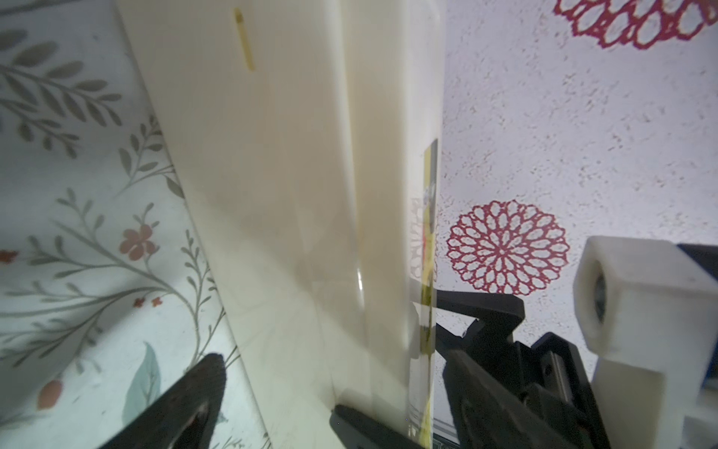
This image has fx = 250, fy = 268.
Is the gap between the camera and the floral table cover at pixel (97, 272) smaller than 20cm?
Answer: yes
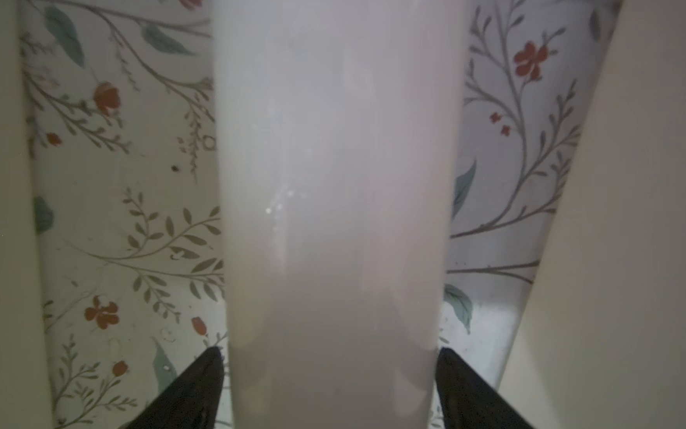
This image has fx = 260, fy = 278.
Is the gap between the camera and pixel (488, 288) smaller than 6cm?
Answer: no
